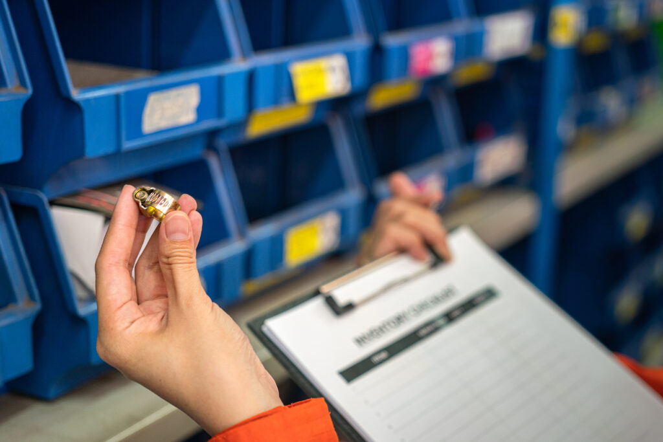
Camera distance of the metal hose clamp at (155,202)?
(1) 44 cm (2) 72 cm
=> 2
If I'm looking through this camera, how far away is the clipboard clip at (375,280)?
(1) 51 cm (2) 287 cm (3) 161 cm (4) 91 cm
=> 4
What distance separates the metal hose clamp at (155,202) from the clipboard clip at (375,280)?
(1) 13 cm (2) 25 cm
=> 2
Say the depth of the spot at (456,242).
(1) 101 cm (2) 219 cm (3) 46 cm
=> 1
